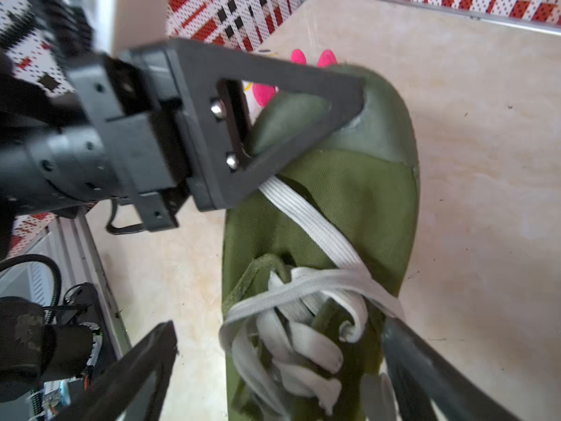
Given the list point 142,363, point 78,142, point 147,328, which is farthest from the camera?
point 147,328

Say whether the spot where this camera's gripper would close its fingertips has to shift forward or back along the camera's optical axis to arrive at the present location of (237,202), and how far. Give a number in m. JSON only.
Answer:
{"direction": "forward", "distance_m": 0.018}

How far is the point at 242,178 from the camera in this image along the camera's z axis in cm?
11.1

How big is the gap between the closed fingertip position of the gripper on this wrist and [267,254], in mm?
42

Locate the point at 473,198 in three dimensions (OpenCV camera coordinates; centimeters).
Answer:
(22.8, -1.3, 28.5)

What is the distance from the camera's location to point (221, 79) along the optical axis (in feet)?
0.317

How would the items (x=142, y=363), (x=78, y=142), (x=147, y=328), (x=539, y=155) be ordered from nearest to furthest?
(x=142, y=363), (x=78, y=142), (x=539, y=155), (x=147, y=328)

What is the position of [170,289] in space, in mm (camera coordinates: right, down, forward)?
(-167, 112, 357)

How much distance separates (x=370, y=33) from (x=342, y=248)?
50.8cm

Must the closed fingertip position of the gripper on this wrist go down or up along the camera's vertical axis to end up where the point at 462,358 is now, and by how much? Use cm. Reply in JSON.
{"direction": "down", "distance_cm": 8.2}

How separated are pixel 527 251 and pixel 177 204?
0.336m

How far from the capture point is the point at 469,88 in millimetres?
346

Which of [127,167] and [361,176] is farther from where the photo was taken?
[361,176]

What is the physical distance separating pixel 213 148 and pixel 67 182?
87mm

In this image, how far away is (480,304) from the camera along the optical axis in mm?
243

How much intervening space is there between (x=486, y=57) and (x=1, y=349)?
697 millimetres

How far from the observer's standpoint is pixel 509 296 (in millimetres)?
239

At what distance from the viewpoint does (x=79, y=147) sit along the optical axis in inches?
4.43

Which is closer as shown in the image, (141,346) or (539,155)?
(141,346)

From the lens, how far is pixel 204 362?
29.9 cm

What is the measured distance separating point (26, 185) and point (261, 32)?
0.631 m

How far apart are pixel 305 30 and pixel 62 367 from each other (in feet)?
2.272

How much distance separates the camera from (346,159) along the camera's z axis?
0.121 meters

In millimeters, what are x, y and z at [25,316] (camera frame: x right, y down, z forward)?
(-288, 111, 262)

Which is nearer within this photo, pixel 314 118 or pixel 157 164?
pixel 157 164

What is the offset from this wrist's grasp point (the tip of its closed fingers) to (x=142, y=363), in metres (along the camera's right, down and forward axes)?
(-0.043, -0.004, -0.021)

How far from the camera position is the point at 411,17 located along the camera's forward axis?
1.461ft
